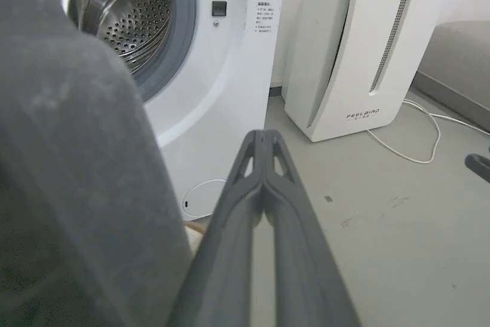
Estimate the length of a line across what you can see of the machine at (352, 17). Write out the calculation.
True size ≈ 40.4 cm
Edges: (301, 6), (430, 35)
Size in pixels = sqrt((430 - 301)^2 + (35 - 6)^2) = 132 px
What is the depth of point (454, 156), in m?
1.01
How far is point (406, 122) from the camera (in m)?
1.16
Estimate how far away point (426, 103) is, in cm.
130.8
